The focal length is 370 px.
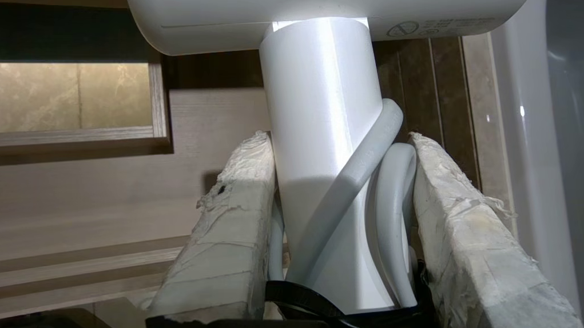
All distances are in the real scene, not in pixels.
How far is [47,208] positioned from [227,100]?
347 millimetres

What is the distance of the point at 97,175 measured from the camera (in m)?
0.63

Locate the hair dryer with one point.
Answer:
[321,130]

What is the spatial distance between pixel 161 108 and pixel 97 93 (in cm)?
19.3

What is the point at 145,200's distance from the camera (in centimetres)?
65.0

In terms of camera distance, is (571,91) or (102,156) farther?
(571,91)

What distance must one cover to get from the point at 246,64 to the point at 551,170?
1.766 feet

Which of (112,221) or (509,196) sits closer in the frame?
(509,196)

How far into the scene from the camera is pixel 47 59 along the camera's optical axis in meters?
0.66

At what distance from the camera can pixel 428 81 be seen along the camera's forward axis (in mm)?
544

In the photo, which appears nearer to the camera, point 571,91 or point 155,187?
point 155,187

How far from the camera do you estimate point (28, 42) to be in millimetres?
652

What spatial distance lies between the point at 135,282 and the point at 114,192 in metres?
0.21

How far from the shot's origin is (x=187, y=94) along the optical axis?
27.10 inches

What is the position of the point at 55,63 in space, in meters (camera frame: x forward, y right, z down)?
(0.658, -0.411, -0.175)

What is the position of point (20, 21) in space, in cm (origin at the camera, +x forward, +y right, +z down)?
(65.3, -46.7, -24.6)

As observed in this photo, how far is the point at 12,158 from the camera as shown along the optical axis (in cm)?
58.7

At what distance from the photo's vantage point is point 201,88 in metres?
0.69
